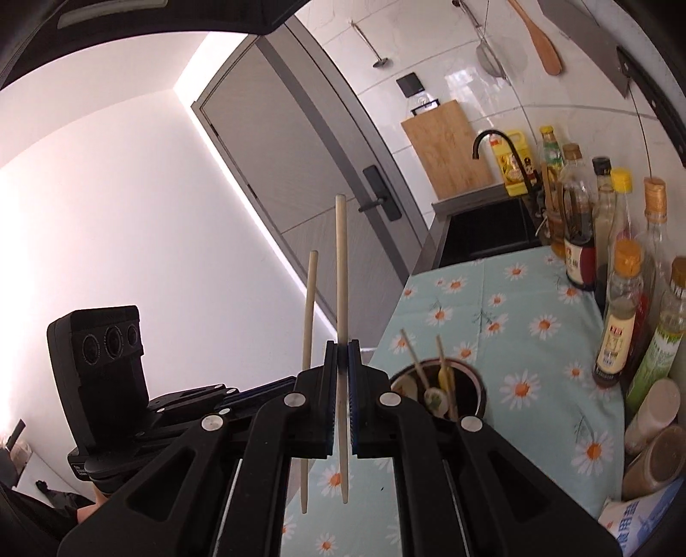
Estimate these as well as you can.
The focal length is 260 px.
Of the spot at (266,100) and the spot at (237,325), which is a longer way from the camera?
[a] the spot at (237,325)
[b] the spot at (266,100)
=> a
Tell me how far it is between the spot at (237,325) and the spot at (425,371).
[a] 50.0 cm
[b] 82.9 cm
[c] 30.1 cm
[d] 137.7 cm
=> d
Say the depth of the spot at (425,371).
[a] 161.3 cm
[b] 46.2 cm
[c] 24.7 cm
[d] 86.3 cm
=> c
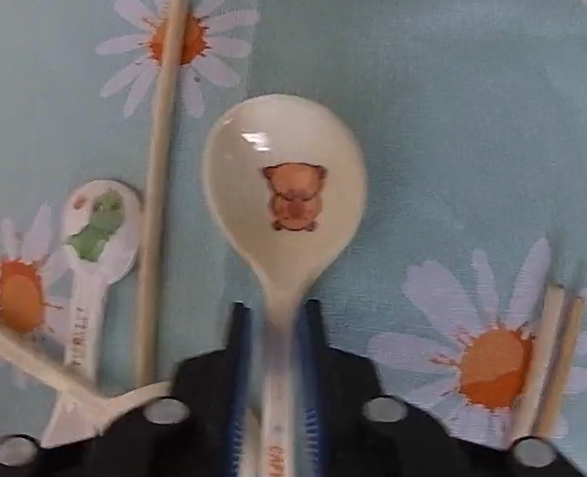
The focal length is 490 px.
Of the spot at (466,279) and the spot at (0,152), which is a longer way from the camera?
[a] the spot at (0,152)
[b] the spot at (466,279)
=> a
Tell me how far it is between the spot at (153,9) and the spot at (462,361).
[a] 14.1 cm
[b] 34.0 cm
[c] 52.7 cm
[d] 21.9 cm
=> a
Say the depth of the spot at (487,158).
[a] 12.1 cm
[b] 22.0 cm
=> a
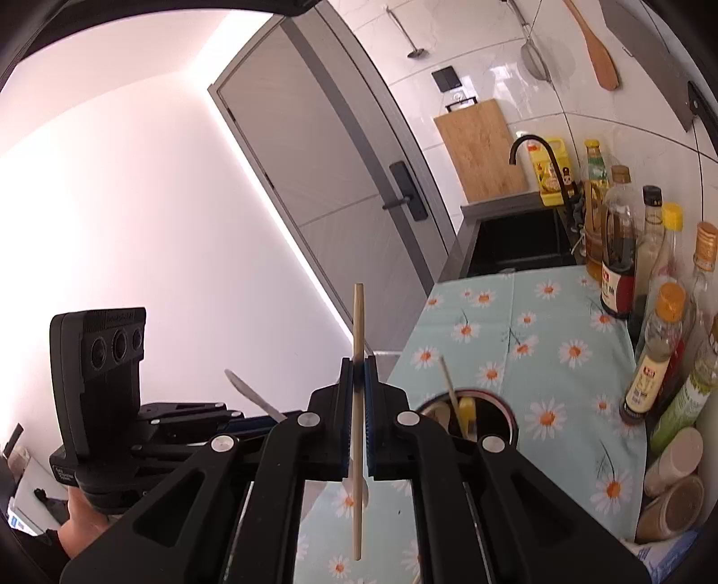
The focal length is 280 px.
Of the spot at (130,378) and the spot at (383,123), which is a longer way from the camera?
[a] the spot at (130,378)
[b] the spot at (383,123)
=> b
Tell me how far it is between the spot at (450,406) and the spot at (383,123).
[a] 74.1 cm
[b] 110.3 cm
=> b
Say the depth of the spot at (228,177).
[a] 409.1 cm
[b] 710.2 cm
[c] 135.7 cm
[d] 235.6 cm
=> c
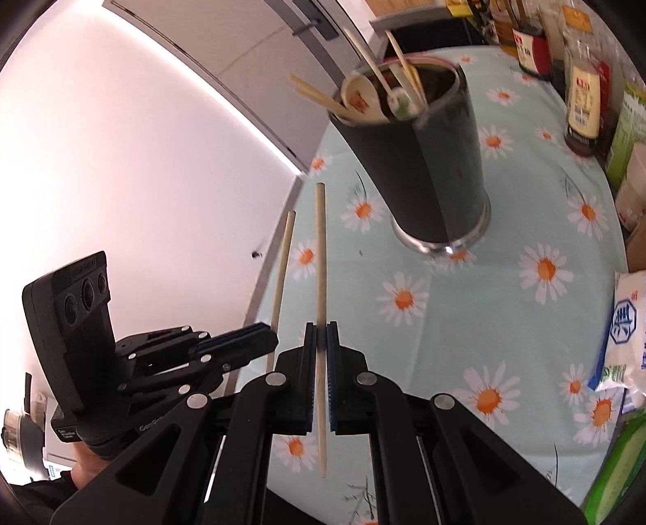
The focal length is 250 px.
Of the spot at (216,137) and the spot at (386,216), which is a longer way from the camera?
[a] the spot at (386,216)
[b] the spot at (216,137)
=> b
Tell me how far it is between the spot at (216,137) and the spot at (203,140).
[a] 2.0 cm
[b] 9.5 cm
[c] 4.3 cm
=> b
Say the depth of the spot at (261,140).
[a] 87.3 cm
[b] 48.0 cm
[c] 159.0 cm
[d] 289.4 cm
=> c
